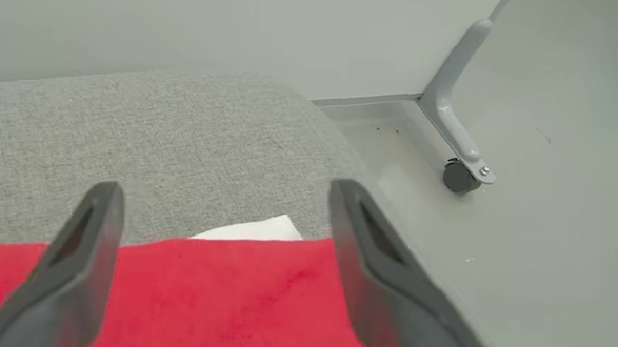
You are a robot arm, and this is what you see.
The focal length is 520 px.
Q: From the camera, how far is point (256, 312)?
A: Roughly 20.2 centimeters.
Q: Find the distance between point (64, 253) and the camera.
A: The camera is 8.2 centimeters from point (64, 253).
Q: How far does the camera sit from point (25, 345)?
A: 6.5 centimeters, roughly.
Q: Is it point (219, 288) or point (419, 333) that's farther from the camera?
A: Point (219, 288) is more distant.
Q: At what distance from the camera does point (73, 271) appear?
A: Close to 7.8 centimeters.
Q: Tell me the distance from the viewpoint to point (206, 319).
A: That's 19.2 centimeters.
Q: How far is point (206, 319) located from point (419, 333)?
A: Estimated: 13.0 centimeters.
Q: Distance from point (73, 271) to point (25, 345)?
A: Roughly 1.5 centimeters.
